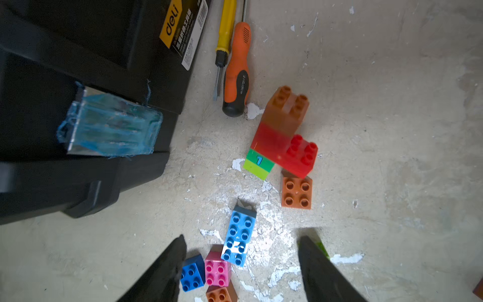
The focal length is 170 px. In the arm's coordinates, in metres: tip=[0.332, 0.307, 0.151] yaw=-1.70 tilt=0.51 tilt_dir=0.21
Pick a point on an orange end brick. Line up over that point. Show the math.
Orange end brick: at (295, 187)
Going straight down, the gripper lands at: (260, 191)
Error right in the image ≈ 0.041 m
Error up in the image ≈ 0.014 m
Image right, in the arm's axes = (cos(yaw), sin(yaw)) = (cos(-1.70), sin(-1.70)) = (-0.129, -0.992)
Image up, in the arm's axes = (-sin(yaw), cos(yaw)) = (0.992, -0.129)
Move = error right * image right + error up * image up = 0.041 * (-0.129, -0.992) + 0.014 * (0.992, -0.129) = (0.009, -0.042) m
New position = tip + move = (0.332, 0.307) + (0.009, -0.042) = (0.341, 0.265) m
Length of the move = sqrt(0.009^2 + (-0.042)^2) = 0.043 m
Lined up already (within 0.02 m)? 0.043 >= 0.02, so no
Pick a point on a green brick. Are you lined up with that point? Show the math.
Green brick: at (250, 166)
Going straight down, the gripper lands at: (260, 191)
Error right in the image ≈ -0.009 m
Error up in the image ≈ 0.034 m
Image right, in the arm's axes = (cos(yaw), sin(yaw)) = (cos(-1.70), sin(-1.70)) = (-0.129, -0.992)
Image up, in the arm's axes = (-sin(yaw), cos(yaw)) = (0.992, -0.129)
Move = error right * image right + error up * image up = -0.009 * (-0.129, -0.992) + 0.034 * (0.992, -0.129) = (0.035, 0.005) m
New position = tip + move = (0.332, 0.307) + (0.035, 0.005) = (0.367, 0.312) m
Length of the move = sqrt(0.035^2 + 0.005^2) = 0.035 m
Lined up (within 0.02 m)? 0.035 >= 0.02, so no
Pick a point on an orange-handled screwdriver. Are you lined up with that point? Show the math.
Orange-handled screwdriver: at (237, 81)
Going straight down, the gripper lands at: (260, 191)
Error right in the image ≈ -0.025 m
Error up in the image ≈ 0.129 m
Image right, in the arm's axes = (cos(yaw), sin(yaw)) = (cos(-1.70), sin(-1.70)) = (-0.129, -0.992)
Image up, in the arm's axes = (-sin(yaw), cos(yaw)) = (0.992, -0.129)
Move = error right * image right + error up * image up = -0.025 * (-0.129, -0.992) + 0.129 * (0.992, -0.129) = (0.131, 0.008) m
New position = tip + move = (0.332, 0.307) + (0.131, 0.008) = (0.463, 0.315) m
Length of the move = sqrt(0.131^2 + 0.008^2) = 0.131 m
Lined up (within 0.02 m)? 0.131 >= 0.02, so no
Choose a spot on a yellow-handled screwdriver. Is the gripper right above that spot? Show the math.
Yellow-handled screwdriver: at (229, 13)
Going straight down, the gripper lands at: (260, 191)
Error right in the image ≈ -0.040 m
Error up in the image ≈ 0.219 m
Image right, in the arm's axes = (cos(yaw), sin(yaw)) = (cos(-1.70), sin(-1.70)) = (-0.129, -0.992)
Image up, in the arm's axes = (-sin(yaw), cos(yaw)) = (0.992, -0.129)
Move = error right * image right + error up * image up = -0.040 * (-0.129, -0.992) + 0.219 * (0.992, -0.129) = (0.222, 0.011) m
New position = tip + move = (0.332, 0.307) + (0.222, 0.011) = (0.554, 0.318) m
Length of the move = sqrt(0.222^2 + 0.011^2) = 0.222 m
Lined up (within 0.02 m)? 0.222 >= 0.02, so no
